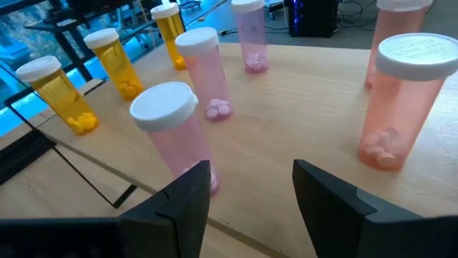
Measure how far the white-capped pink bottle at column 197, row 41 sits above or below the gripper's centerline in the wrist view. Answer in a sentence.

Seen from the wrist camera, the white-capped pink bottle at column 197, row 41 sits off the gripper axis vertically, at 5.6 centimetres up.

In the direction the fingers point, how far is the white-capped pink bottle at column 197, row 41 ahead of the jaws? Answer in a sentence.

Depth-wise, along the approach, the white-capped pink bottle at column 197, row 41 lies in front of the fingers by 4.9 centimetres.

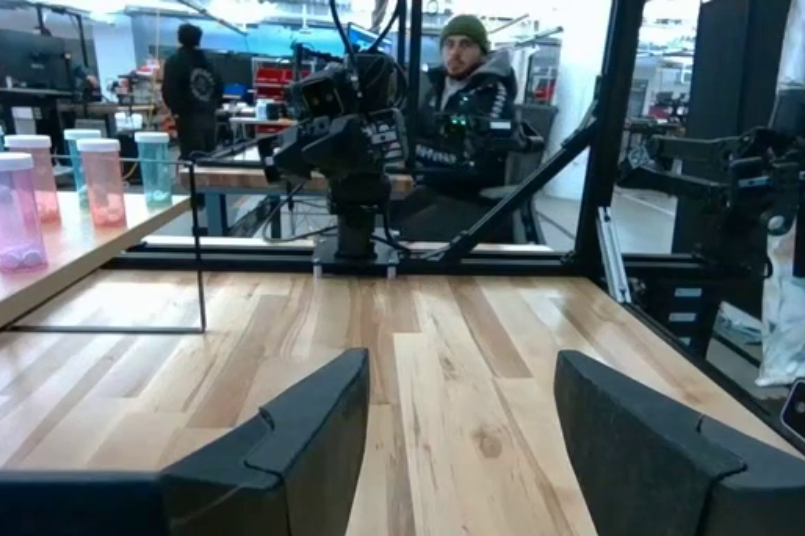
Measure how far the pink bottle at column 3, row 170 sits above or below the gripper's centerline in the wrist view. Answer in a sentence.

Seen from the wrist camera, the pink bottle at column 3, row 170 sits off the gripper axis vertically, at 2.3 centimetres up.

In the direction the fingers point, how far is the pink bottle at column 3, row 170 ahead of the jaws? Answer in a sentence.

Depth-wise, along the approach, the pink bottle at column 3, row 170 lies in front of the fingers by 17.0 centimetres.

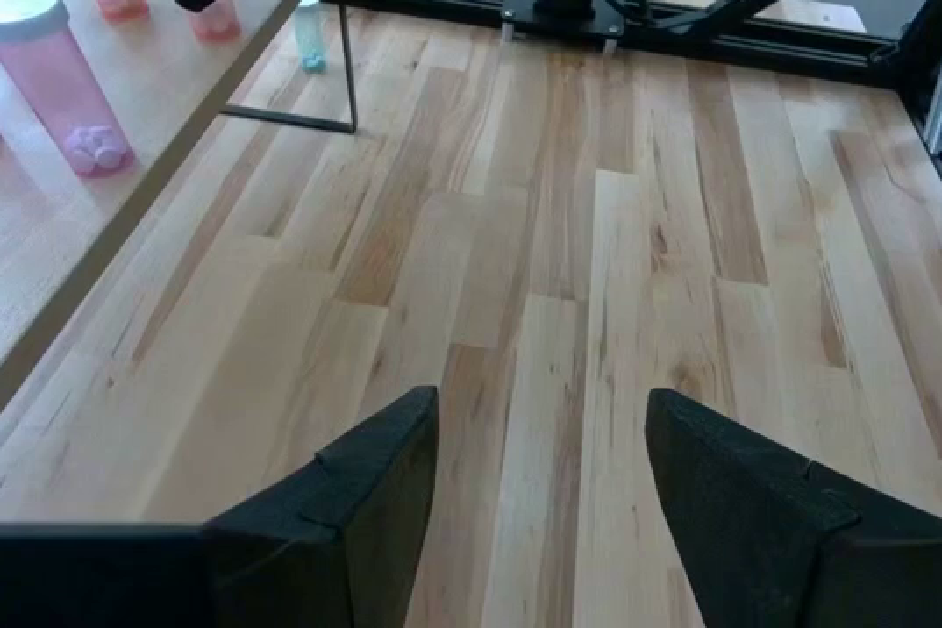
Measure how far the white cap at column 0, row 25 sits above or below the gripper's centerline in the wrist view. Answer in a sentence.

Seen from the wrist camera, the white cap at column 0, row 25 sits off the gripper axis vertically, at 8.1 centimetres up.

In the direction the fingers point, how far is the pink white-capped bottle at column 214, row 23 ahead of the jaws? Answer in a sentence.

Depth-wise, along the approach, the pink white-capped bottle at column 214, row 23 lies in front of the fingers by 22.5 centimetres.

